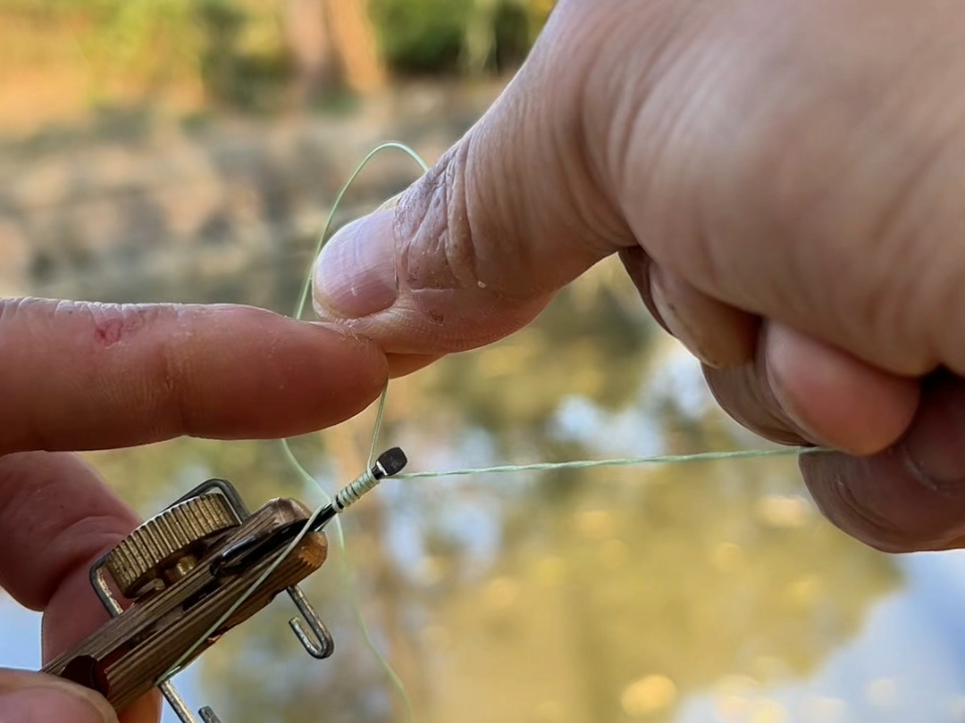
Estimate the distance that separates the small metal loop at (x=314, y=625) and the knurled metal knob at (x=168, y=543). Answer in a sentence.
The distance separating the small metal loop at (x=314, y=625) and the knurled metal knob at (x=168, y=543) is roughly 2.3 cm.
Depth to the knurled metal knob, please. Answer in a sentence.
The knurled metal knob appears at a camera distance of 16.8 cm.
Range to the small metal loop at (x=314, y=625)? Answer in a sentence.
Along the camera's viewing axis, the small metal loop at (x=314, y=625) is 17.7 cm out.
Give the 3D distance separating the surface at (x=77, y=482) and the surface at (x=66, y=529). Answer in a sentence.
Taking depth into account, the surface at (x=77, y=482) and the surface at (x=66, y=529) are 0.9 cm apart.
